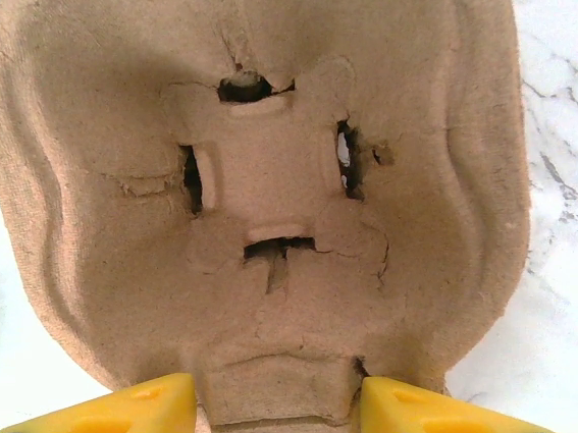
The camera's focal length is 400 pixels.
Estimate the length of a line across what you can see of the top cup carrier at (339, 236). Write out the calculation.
Physical span ≈ 10.6 cm
Opposite edges: (10, 236), (528, 236)
Apparent span = 528 − 10 = 518 px
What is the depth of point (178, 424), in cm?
7.9
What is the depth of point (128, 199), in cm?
10.1
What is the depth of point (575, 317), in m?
0.155
